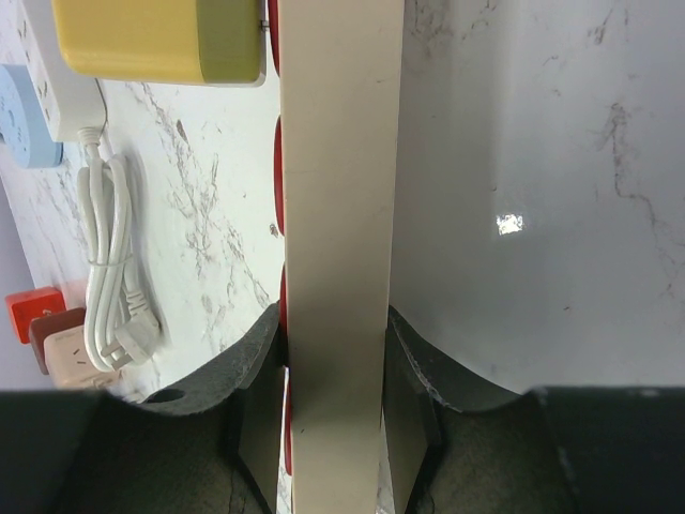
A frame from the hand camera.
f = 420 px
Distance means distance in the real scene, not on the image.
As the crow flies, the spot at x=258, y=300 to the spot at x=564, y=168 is 16.1 cm.
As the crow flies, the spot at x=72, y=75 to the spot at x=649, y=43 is 34.9 cm.
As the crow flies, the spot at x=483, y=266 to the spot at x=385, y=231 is 3.8 cm.
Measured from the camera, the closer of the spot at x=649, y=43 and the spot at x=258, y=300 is the spot at x=649, y=43.
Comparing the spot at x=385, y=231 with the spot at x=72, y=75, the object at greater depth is the spot at x=72, y=75.
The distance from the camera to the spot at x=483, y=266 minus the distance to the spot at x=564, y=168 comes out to 2.2 cm.
